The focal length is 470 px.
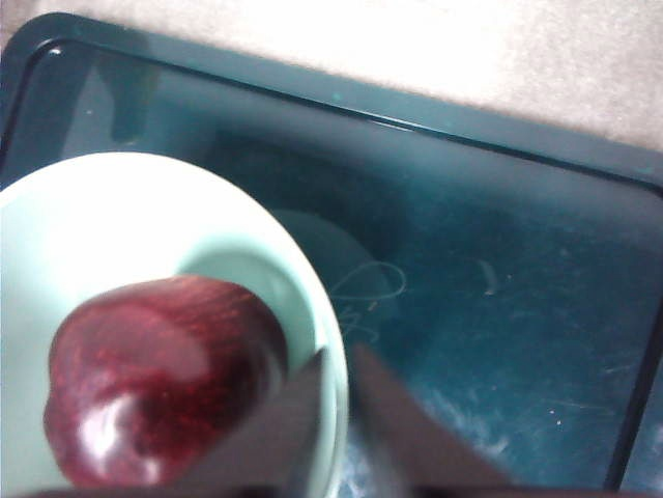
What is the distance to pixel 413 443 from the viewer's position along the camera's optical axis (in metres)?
0.08

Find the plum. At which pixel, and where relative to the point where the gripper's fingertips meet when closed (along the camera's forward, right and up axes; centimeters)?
(155, 384), offset (-2.0, -4.1, 0.0)

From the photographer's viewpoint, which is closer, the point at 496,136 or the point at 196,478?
the point at 196,478

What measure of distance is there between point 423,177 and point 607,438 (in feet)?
0.31

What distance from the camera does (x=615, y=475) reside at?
0.445ft

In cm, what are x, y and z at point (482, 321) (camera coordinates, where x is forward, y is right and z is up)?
(14.6, 4.4, -2.3)

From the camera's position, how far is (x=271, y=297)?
13.7 cm

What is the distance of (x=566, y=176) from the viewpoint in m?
0.14

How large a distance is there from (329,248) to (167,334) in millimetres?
63

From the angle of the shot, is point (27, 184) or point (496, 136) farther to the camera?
point (496, 136)

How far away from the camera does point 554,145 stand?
0.465 ft

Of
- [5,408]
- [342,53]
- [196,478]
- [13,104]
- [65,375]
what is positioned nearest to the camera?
[196,478]

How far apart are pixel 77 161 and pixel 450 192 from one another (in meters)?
0.10

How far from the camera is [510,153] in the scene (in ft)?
0.48

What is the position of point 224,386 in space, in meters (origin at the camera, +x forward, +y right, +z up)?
(0.112, -0.028, -0.033)

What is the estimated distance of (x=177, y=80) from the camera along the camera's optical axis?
0.17m

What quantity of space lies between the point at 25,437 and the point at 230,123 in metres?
0.12

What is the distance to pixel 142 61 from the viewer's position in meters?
0.17
